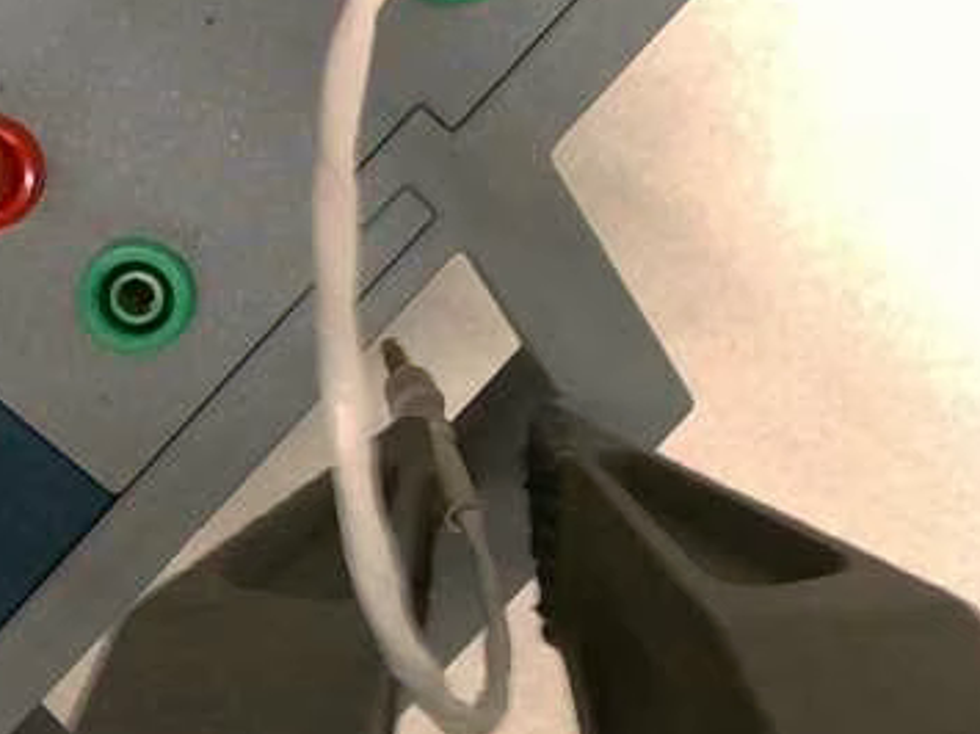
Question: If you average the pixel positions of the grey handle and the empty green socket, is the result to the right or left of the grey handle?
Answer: left

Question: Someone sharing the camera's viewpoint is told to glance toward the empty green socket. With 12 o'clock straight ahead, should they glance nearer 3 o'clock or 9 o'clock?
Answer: 9 o'clock

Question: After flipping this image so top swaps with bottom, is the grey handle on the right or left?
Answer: right

